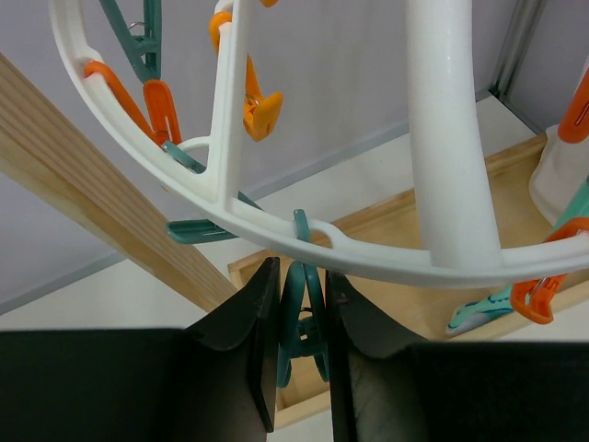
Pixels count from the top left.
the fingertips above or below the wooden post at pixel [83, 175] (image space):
below
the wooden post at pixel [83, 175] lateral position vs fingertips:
left 4.3 in
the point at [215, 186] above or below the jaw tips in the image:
above
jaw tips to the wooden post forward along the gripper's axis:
2.0 in
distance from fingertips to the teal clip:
1.3 in
